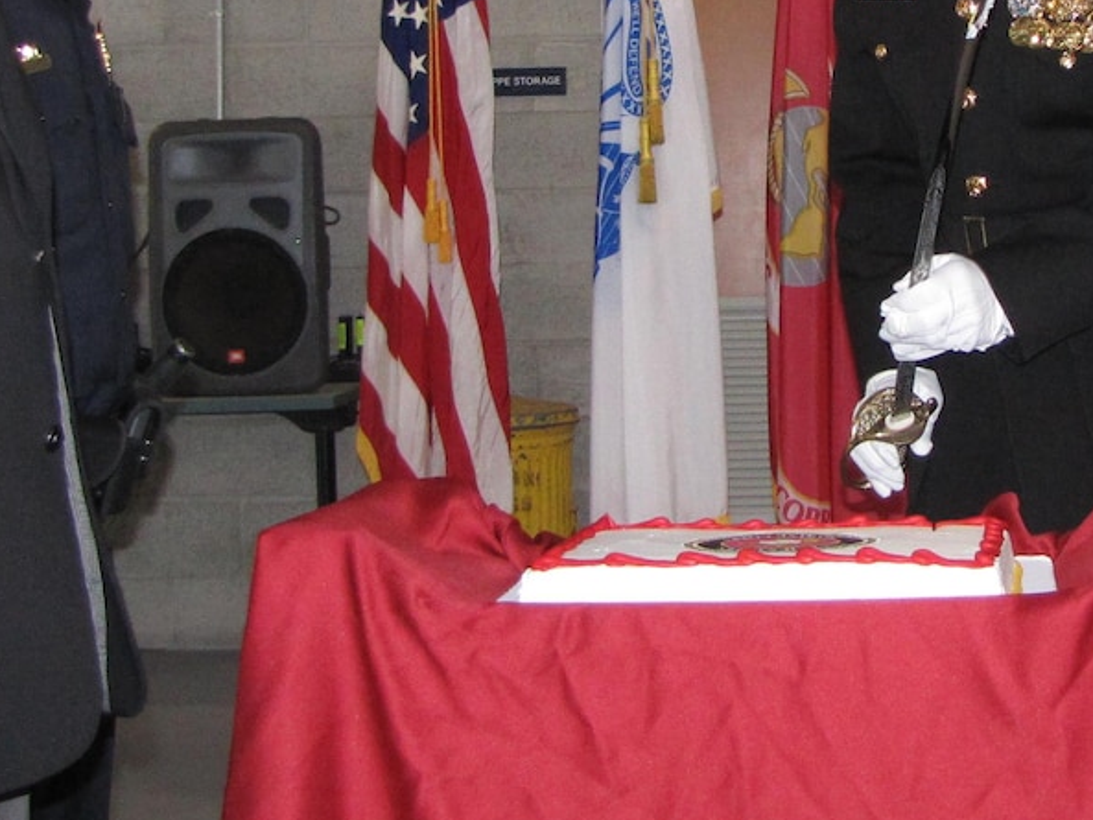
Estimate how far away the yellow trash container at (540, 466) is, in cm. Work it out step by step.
Edges: (540, 398), (539, 535)
True size ≈ 31.4 cm
Apparent size = √((540 − 539)² + (535 − 398)²) = 137 px
Focal length ≈ 1950 px
Distance = focal length × true size / apparent size = 1950 × 31.4 / 137 = 446.9 cm
